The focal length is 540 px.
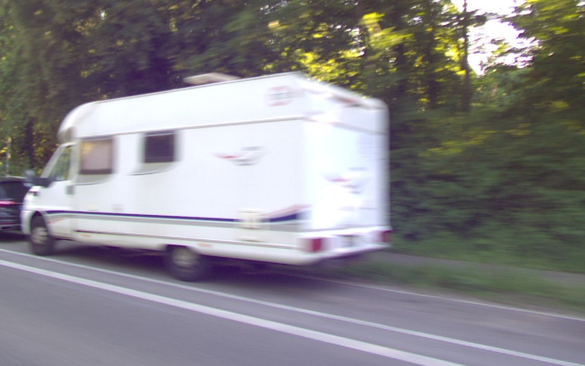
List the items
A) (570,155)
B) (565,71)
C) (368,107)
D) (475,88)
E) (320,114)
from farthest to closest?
(565,71), (475,88), (570,155), (368,107), (320,114)

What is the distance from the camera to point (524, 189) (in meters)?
12.2

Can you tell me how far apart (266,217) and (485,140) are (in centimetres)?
788

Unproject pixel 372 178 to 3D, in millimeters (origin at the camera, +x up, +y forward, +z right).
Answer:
(66, 7925, 1109)

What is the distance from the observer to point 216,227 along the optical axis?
7.08 metres

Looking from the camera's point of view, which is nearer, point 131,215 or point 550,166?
point 131,215

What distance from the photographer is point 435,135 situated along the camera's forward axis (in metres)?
12.4

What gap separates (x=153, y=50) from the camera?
16276 millimetres

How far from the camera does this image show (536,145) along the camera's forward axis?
1249 centimetres

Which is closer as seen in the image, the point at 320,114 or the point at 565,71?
the point at 320,114

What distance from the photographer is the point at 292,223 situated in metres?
6.46

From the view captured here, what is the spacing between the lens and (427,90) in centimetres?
1481

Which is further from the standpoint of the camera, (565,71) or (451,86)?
(565,71)

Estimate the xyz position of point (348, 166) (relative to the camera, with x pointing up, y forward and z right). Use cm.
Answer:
(22, 729, 71)

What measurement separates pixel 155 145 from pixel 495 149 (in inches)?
365

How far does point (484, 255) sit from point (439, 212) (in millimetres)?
1662

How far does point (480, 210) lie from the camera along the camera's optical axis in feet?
40.9

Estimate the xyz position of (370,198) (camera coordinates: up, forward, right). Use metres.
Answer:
(-0.20, 7.83, 1.07)

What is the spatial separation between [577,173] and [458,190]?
2.18m

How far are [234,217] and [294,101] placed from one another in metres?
1.64

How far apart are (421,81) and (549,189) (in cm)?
486

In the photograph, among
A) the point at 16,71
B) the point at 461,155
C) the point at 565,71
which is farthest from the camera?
the point at 565,71

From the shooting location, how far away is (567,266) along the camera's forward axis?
10.3 meters
